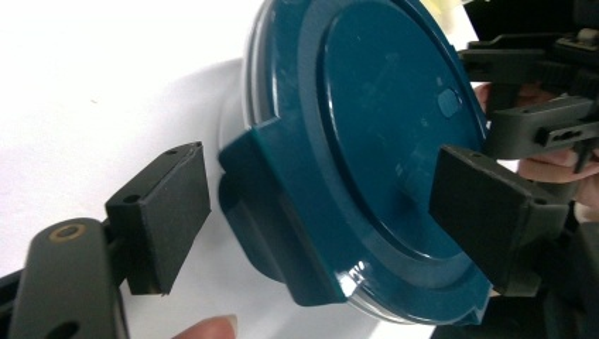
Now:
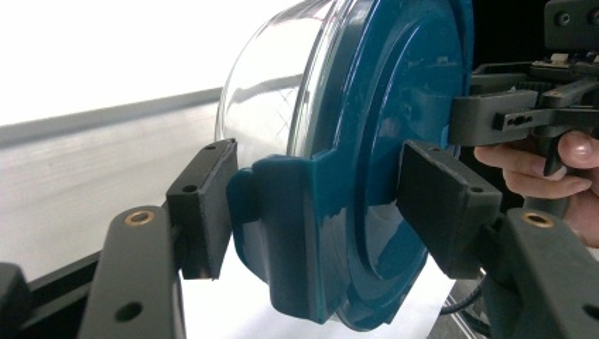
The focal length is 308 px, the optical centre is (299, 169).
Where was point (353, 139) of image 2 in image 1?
moved
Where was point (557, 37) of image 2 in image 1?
moved
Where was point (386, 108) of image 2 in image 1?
moved
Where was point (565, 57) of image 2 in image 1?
moved
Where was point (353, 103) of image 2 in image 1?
moved
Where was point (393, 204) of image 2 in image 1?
moved
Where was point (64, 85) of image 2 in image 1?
out of view
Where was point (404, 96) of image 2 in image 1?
moved
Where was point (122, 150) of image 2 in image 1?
out of view
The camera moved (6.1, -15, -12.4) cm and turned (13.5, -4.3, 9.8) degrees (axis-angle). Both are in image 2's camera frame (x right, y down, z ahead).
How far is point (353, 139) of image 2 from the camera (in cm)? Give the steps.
Match in image 1: it moved, so can't triangulate
Depth ~ 9.0 cm
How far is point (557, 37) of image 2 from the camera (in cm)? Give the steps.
Match in image 1: it moved, so can't triangulate
Depth ~ 19.7 cm
